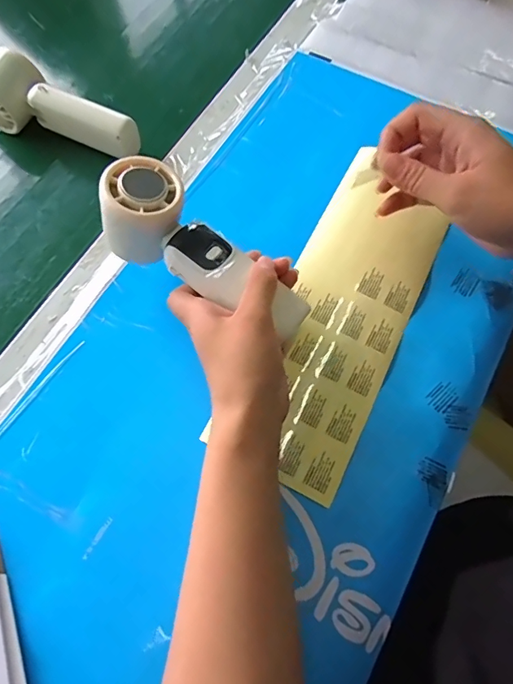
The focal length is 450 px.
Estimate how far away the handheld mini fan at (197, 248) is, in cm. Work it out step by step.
Edge pixels: (106, 167), (286, 346)
Physical size ≈ 17.8 cm
Size in pixels = sqrt((286 - 106)^2 + (346 - 167)^2) = 254 px
Depth = focal length * physical size / size in pixels = 450 * 17.8 / 254 = 31.5 cm
